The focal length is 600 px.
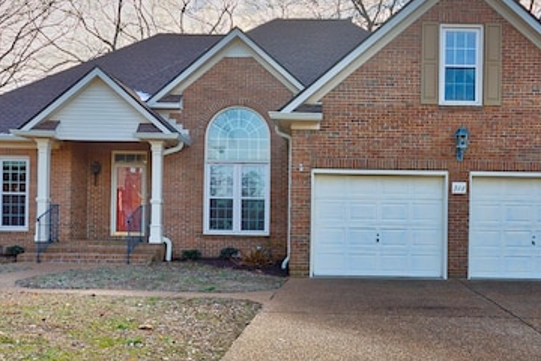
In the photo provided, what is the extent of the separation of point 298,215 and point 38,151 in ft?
25.4

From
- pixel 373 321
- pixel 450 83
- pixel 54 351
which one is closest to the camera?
pixel 54 351

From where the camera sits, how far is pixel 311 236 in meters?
12.3

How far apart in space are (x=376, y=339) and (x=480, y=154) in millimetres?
6928

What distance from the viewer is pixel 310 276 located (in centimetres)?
1230

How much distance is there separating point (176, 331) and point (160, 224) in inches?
345

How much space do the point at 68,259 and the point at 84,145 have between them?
350 cm

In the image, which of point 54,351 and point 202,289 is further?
point 202,289

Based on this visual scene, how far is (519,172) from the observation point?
1219cm

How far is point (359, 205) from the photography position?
1240 centimetres

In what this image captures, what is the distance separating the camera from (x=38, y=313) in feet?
26.1

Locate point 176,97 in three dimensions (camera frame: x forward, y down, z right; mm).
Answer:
(16204, -2238, -2528)

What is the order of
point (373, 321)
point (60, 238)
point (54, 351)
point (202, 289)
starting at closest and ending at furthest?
point (54, 351) → point (373, 321) → point (202, 289) → point (60, 238)

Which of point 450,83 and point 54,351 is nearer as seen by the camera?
point 54,351

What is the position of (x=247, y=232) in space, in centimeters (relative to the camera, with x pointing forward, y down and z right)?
(1582, 138, -62)

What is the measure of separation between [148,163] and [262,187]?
11.1ft

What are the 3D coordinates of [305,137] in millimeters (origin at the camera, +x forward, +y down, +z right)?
(12363, -880, 731)

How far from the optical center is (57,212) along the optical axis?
15839 millimetres

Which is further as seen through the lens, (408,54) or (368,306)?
(408,54)

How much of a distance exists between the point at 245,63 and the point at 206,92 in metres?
1.30

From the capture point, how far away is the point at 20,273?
1264cm

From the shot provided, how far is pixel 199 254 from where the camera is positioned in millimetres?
15559

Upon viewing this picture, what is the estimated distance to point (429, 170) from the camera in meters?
12.3
